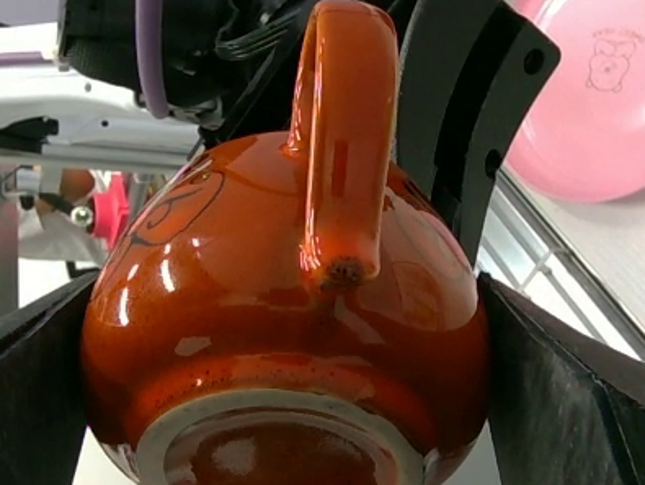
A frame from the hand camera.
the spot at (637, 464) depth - 7cm
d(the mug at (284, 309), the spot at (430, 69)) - 9cm
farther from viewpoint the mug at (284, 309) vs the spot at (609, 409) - The mug at (284, 309)
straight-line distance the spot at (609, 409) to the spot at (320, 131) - 6cm
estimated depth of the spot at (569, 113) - 48cm
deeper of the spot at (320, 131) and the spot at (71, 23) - The spot at (71, 23)
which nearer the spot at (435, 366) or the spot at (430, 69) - The spot at (435, 366)
